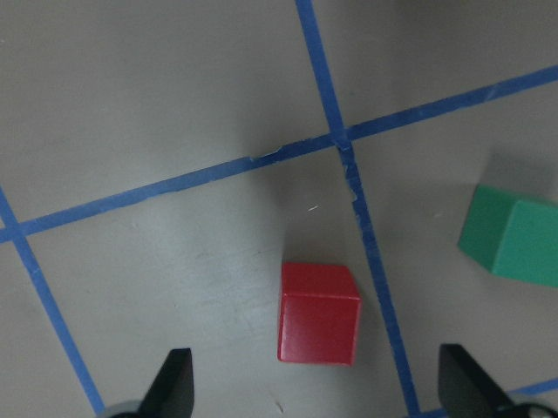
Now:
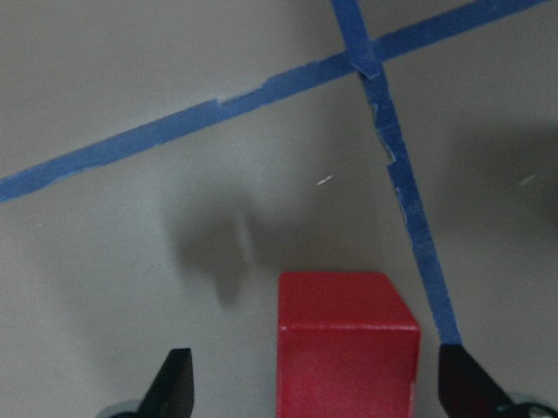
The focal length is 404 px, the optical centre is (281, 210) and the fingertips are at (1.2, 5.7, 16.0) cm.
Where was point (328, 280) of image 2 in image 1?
[312, 268]
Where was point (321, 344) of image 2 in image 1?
[304, 305]
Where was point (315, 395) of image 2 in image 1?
[298, 336]
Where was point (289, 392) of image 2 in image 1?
[284, 335]
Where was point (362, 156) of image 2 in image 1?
[336, 195]
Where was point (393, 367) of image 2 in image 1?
[344, 320]
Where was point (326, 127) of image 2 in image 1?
[315, 177]
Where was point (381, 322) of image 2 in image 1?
[340, 294]
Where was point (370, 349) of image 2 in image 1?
[332, 310]
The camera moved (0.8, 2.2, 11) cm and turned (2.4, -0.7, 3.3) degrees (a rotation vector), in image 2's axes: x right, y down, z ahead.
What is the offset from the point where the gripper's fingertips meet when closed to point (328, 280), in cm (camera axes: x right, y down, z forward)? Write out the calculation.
Match in image 1: (312, 268)
Lens distortion: small
With the camera's turn undone = (312, 268) rotated by (-2.4, 0.7, -3.3) degrees = (321, 283)
Shift in x = 321 - 328 = -7 px, too small to triangulate
Depth by eye ~ 17.6 cm
Right of the camera = (x - centre x) * depth / focal length = (328 - 281) * 17.6 / 404 = 2.0 cm
Down from the camera = (y - centre y) * depth / focal length = (280 - 210) * 17.6 / 404 = 3.0 cm
From the fingertips = (right, down, depth) - fingertips = (2.0, 3.0, 17.6) - (1.2, 5.7, 16.0) = (0.8, -2.7, 1.6) cm
Between the fingers? no
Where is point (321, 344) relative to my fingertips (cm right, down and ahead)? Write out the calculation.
Match in image 1: (304, 305)
Lens distortion: small
With the camera's turn undone = (304, 305) rotated by (-2.4, 0.7, -3.3) degrees = (315, 321)
Shift in y = 321 - 344 = -23 px
Pixels from centre = 321 - 210 = 111 px
Depth = (focal length * move down - pixels from centre * move ahead) / shift = (404 * 2.2 - 111 * 11) / (-23) = (888.8 - 1221) / (-23) = -332.2 / (-23) = 14.4 cm
Right of the camera = (x - centre x) * depth / focal length = (321 - 281) * 14.4 / 404 = 1.4 cm
Down from the camera = (y - centre y) * depth / focal length = (344 - 210) * 14.4 / 404 = 4.8 cm
From the fingertips = (right, down, depth) - fingertips = (1.4, 4.8, 14.4) - (1.2, 5.7, 16.0) = (0.2, -0.9, -1.6) cm
Between the fingers? maybe
